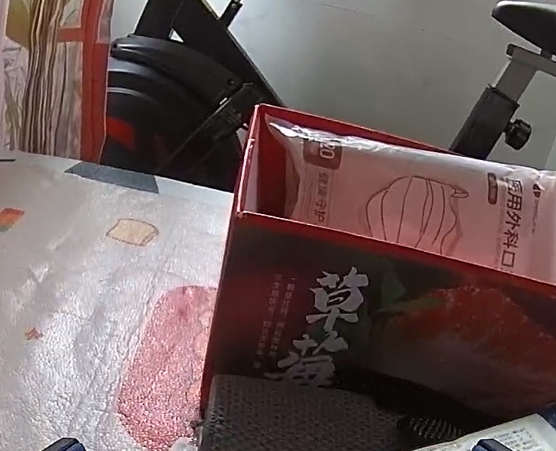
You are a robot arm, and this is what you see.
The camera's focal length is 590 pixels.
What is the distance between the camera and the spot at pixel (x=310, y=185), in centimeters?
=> 44.6 centimeters
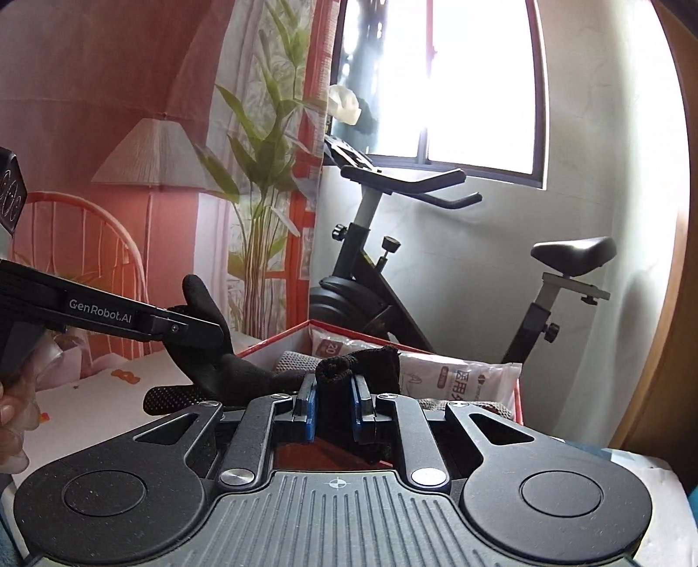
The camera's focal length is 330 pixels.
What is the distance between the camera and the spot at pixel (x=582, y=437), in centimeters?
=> 64.9 centimeters
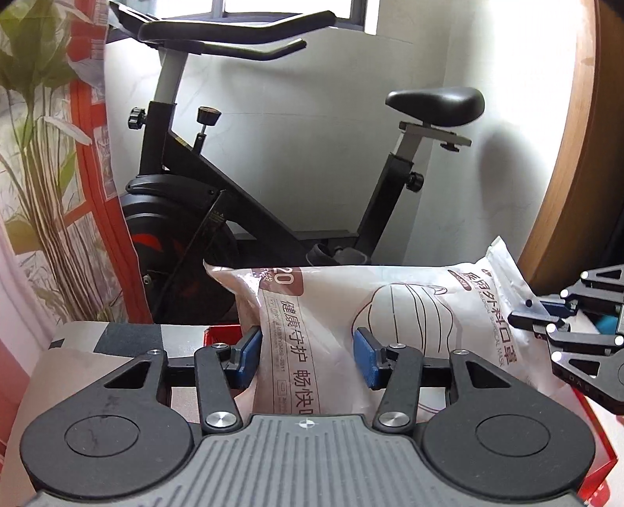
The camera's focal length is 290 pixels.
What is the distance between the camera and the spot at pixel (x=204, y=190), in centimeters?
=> 63.9 centimeters
